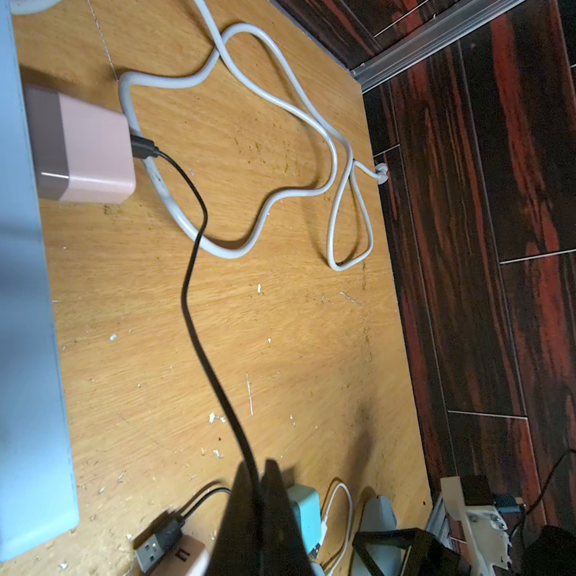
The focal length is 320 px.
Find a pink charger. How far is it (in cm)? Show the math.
Pixel: (78, 135)
Opposite edges: (31, 149), (129, 137)
Apparent size = √((129 - 31)² + (149 - 137)²) = 99 px
Actual size ≈ 4.5 cm
Depth = focal length × actual size / apparent size = 320 × 4.5 / 99 = 14.5 cm
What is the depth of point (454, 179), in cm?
52.1
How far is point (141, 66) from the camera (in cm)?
23.0
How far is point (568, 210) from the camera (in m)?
0.440
